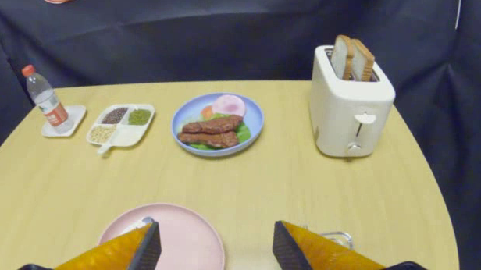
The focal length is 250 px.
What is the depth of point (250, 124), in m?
0.55
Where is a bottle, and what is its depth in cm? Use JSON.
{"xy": [39, 87], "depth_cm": 50.9}
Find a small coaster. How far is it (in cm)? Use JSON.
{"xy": [76, 111], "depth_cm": 65.5}
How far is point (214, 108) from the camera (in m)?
0.59
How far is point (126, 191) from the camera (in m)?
0.44
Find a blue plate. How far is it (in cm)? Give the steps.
Position in the image: (188, 115)
Opposite edges: (171, 125), (262, 125)
Size in the image = 262 - 171 = 91 px
Real size ≈ 20.1 cm
Distance from the camera = focal length × real size / size in the image = 250 × 20.1 / 91 = 55.2 cm
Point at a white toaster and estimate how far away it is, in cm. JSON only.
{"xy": [347, 103], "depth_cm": 35.8}
